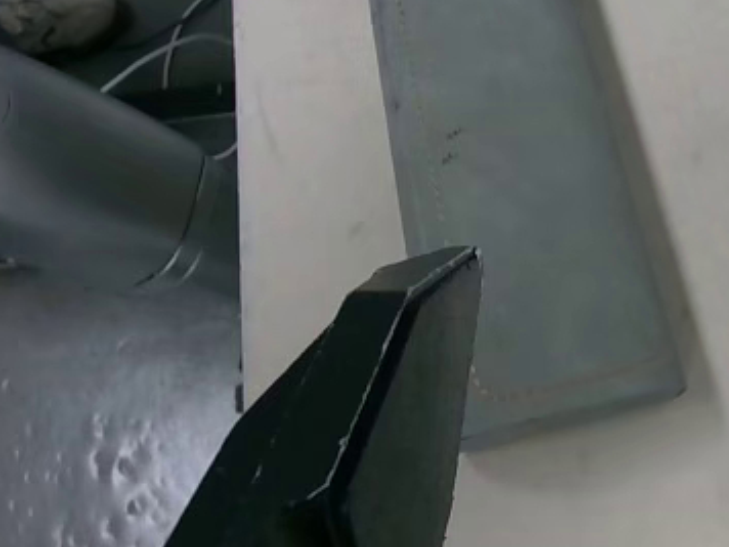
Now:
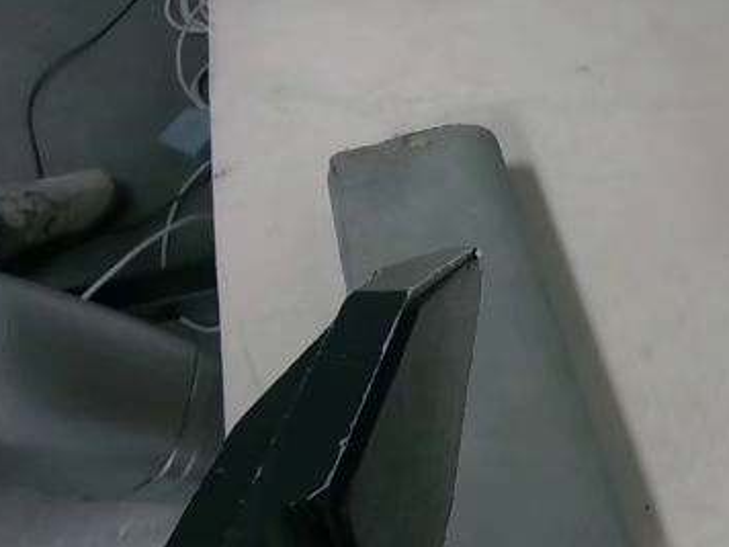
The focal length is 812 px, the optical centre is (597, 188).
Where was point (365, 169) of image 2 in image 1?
out of view
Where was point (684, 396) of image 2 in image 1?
out of view
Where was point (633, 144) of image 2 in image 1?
out of view
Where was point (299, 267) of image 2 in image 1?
[325, 35]
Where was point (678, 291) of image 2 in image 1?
out of view
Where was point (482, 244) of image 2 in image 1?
[529, 21]
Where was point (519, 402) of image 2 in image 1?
[561, 186]
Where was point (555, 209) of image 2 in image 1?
[608, 0]
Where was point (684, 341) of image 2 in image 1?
out of view
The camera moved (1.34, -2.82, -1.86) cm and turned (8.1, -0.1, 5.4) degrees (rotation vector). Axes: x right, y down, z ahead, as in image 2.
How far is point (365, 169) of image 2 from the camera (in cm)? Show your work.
Same point in image 1: out of view, so can't triangulate
Depth by eye ≈ 25.3 cm
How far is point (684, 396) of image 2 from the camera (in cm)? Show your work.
Same point in image 1: out of view, so can't triangulate
Depth by eye ≈ 22.7 cm
